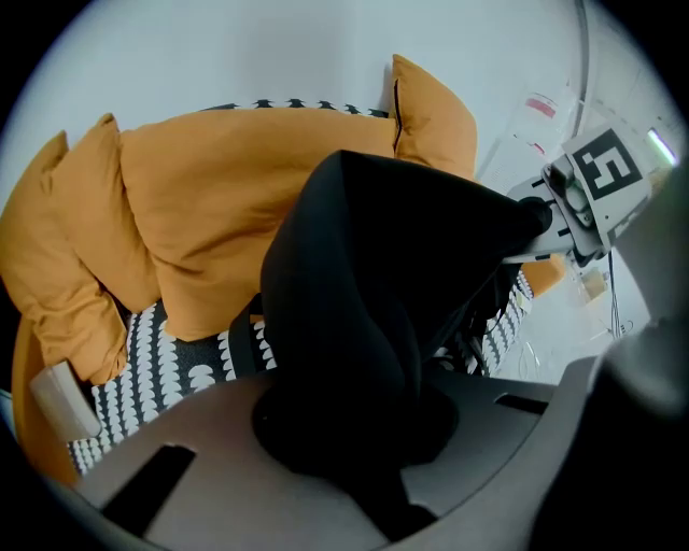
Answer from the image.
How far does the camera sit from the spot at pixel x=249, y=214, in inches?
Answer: 7.6 inches.
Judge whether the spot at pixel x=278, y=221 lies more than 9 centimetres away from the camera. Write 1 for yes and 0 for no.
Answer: 1
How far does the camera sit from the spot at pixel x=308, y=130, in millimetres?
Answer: 190 millimetres.
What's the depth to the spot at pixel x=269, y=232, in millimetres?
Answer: 221 millimetres.
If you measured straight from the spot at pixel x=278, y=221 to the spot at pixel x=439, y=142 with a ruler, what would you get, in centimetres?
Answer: 39.5 centimetres.
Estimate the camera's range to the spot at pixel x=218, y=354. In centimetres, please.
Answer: 19.9 centimetres.
